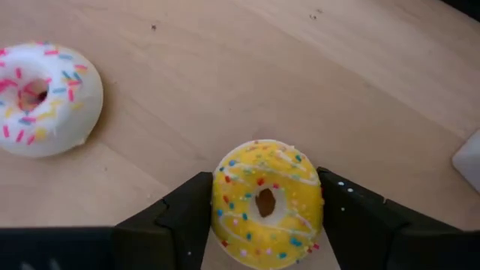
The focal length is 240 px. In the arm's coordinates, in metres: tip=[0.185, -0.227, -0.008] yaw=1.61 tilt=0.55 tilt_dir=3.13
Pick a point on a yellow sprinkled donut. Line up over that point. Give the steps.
Yellow sprinkled donut: pixel (267, 202)
Going straight down, the gripper lands at: (265, 178)
Error right in the image: about -0.001 m
Error up in the image: about -0.010 m
Image right, in the arm's axes = (cos(yaw), sin(yaw)) = (cos(1.61), sin(1.61)) = (-0.039, 0.999)
Image up, in the arm's axes = (-sin(yaw), cos(yaw)) = (-0.999, -0.039)
Move = error right * image right + error up * image up = -0.001 * (-0.039, 0.999) + (-0.010) * (-0.999, -0.039) = (0.010, -0.001) m
New position = tip + move = (0.185, -0.227) + (0.010, -0.001) = (0.195, -0.228) m
Distance to move = sqrt(0.010^2 + (-0.001)^2) = 0.010 m
Lined up before the move (within 0.02 m)? 0.010 < 0.02, so yes
